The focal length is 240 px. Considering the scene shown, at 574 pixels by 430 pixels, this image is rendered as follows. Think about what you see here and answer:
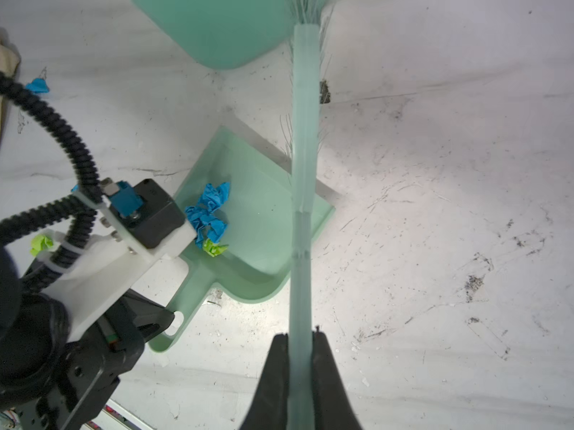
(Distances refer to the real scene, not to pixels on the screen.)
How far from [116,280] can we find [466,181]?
0.316 metres

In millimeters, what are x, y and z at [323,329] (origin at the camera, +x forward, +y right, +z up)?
(275, 42, -120)

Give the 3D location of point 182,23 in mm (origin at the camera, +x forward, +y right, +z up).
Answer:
(197, -85, 146)

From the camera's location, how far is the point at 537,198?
234mm

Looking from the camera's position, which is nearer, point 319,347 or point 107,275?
point 319,347

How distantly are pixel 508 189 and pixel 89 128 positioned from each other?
1.606ft

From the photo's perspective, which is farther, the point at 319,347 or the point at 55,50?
the point at 55,50

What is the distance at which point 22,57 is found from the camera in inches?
12.96

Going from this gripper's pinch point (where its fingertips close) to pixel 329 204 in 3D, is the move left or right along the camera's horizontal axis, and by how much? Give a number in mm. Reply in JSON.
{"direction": "right", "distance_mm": 44}

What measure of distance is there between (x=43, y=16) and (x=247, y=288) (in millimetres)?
422

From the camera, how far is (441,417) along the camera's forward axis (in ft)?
0.845

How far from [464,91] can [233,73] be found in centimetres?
25.2

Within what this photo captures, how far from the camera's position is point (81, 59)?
0.314 metres

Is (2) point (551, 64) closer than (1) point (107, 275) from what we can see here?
No

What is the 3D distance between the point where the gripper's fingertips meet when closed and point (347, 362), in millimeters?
215

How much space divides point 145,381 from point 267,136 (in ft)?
1.050

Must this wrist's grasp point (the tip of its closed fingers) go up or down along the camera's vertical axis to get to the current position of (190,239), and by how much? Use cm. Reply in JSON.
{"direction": "up", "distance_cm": 3.1}

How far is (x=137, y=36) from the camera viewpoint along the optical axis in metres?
0.299

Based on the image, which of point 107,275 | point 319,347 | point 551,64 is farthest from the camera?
point 551,64

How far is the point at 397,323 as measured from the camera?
261 millimetres

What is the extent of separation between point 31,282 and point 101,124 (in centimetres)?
24.6

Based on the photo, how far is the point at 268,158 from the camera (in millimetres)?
271

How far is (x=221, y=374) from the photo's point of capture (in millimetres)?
297

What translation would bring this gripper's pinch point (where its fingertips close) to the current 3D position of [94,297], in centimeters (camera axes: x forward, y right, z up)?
(5.6, -11.8, 0.2)

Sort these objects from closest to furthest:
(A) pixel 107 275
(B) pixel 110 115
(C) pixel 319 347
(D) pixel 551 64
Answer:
1. (C) pixel 319 347
2. (A) pixel 107 275
3. (D) pixel 551 64
4. (B) pixel 110 115

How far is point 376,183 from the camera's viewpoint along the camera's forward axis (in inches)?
10.22

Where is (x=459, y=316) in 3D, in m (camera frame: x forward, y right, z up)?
(0.251, 0.183, -0.100)
